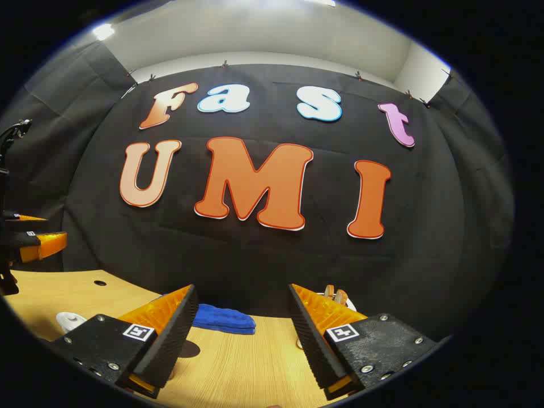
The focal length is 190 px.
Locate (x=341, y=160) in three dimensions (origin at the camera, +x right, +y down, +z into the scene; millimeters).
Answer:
(251, -175, 601)

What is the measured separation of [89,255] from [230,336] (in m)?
0.777

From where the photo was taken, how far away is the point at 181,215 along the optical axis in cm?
56.6

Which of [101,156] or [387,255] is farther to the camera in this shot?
[101,156]

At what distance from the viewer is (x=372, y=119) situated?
67.1 centimetres

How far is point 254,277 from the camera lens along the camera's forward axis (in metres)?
0.547

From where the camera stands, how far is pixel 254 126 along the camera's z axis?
649 mm

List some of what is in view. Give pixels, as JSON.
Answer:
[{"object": "table", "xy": [241, 368]}]

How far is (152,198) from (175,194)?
0.105m

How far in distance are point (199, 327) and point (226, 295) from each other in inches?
6.56

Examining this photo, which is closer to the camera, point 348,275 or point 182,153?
point 348,275

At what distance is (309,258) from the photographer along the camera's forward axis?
0.546m

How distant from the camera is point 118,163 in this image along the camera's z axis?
607 millimetres

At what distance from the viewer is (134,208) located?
1.864 ft

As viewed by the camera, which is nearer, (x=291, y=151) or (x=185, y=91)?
(x=291, y=151)

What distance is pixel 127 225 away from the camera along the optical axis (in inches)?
21.81

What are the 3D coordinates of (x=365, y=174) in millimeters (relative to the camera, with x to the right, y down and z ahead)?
(333, -119, 580)

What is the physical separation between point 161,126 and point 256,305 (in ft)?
3.107
